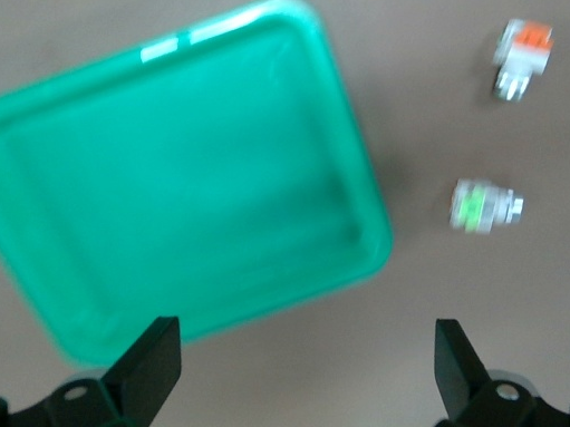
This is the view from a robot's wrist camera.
* **the lime-green button aperture needed:** 0.05 m
* **depth of the green tray:** 0.41 m
* **the lime-green button depth estimate:** 0.42 m
